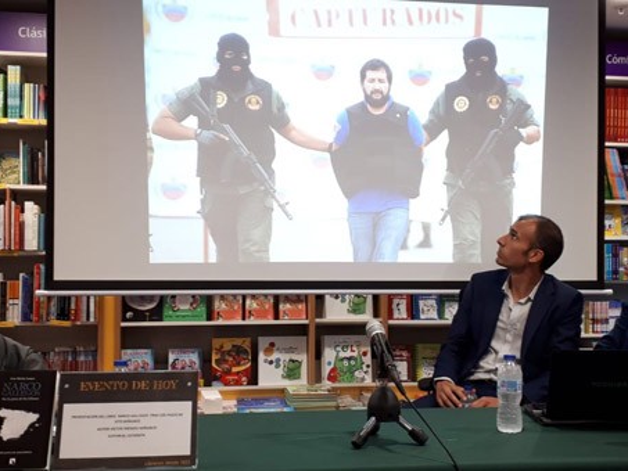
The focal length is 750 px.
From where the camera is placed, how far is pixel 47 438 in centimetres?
160

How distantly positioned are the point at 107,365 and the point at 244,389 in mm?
819

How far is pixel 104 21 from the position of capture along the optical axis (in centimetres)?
293

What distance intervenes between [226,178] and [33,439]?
5.16 ft

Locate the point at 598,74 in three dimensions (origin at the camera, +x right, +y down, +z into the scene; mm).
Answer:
(1242, -706, 3301)

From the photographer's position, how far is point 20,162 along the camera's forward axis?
4.42 metres

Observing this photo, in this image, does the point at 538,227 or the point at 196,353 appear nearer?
the point at 538,227

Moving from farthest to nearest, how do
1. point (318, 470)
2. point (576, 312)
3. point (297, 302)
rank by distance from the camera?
point (297, 302), point (576, 312), point (318, 470)

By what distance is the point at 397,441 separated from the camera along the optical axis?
73.0 inches

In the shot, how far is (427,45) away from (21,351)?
6.48 feet

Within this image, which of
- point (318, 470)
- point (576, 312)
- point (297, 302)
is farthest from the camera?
point (297, 302)

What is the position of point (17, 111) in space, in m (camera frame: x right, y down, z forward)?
(-1.71, -0.72, 4.35)

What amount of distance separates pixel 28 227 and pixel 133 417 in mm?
3013

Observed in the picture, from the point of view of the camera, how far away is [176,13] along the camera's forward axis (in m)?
2.96

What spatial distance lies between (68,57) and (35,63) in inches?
70.2

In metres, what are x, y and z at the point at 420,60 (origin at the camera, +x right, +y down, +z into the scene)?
(0.44, -0.73, 3.12)

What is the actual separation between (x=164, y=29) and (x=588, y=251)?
204 cm

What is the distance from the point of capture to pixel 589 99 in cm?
330

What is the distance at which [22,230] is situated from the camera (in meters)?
4.38

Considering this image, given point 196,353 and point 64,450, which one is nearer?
point 64,450

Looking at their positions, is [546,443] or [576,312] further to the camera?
[576,312]

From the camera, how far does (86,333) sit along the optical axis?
4728mm

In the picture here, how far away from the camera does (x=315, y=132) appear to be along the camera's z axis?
10.1ft
